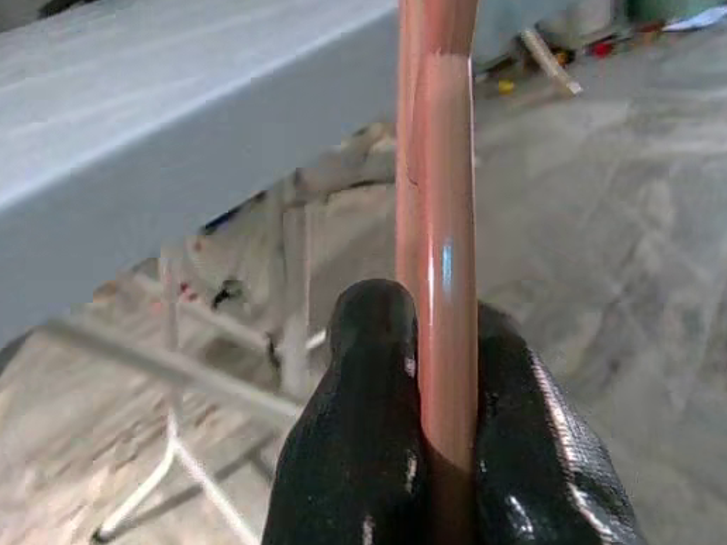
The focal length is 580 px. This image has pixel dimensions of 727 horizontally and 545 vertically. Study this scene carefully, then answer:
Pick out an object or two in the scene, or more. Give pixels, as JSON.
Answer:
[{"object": "pink hanger", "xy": [440, 223]}]

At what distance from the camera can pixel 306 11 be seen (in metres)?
0.320

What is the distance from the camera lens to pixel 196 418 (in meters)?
1.159

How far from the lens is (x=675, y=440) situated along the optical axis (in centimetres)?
83.1

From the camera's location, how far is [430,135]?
2.85 inches

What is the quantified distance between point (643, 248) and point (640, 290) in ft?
0.460

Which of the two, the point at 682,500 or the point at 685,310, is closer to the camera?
the point at 682,500

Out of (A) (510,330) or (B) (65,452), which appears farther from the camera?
(B) (65,452)

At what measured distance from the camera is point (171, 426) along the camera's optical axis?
90.4 centimetres

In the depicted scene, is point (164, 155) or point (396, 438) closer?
point (396, 438)

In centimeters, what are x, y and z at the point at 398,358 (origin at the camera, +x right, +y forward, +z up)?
(0.4, 6.9, -1.1)

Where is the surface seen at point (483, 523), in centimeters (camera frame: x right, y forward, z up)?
(1.2, 5.6, -2.5)

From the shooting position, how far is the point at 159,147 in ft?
0.720

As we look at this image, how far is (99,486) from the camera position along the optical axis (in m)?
1.081

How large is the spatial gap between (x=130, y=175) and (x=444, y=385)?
18.6 centimetres

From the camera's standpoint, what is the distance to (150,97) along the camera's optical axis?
254 millimetres

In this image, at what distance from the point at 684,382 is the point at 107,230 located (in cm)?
94.4
